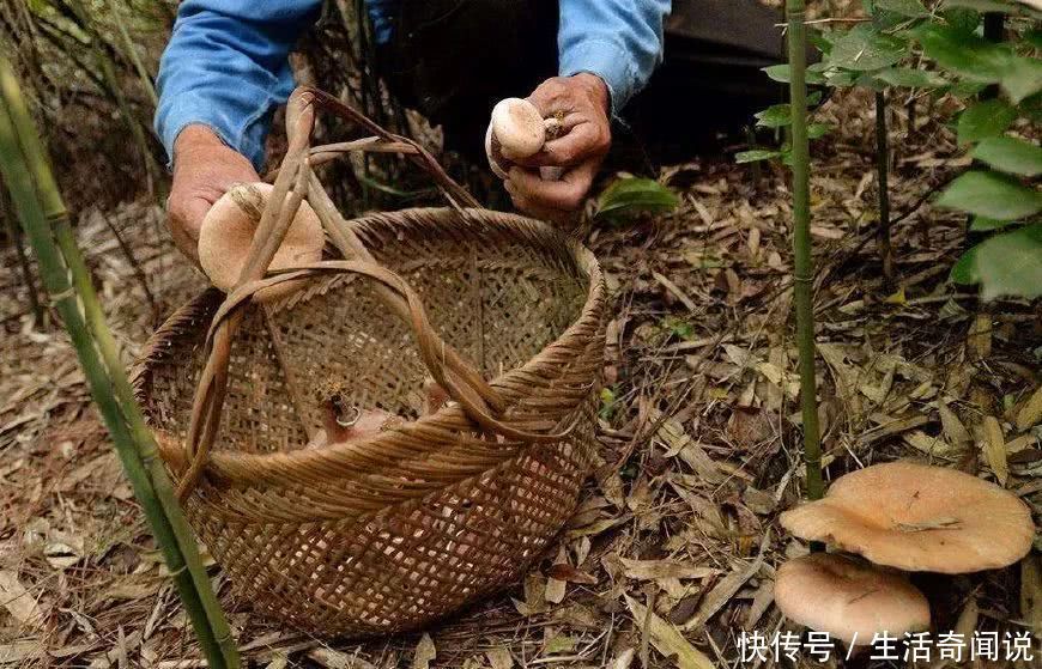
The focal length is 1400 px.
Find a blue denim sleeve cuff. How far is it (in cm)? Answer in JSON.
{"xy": [214, 122], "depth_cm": 134.8}
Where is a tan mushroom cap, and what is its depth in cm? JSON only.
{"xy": [919, 518], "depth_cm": 98.3}
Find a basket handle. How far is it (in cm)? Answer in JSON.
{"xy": [357, 263], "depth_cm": 96.3}
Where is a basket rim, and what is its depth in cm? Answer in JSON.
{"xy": [409, 430], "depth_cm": 99.2}
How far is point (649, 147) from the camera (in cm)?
174.1
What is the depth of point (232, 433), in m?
1.322
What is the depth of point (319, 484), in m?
1.003
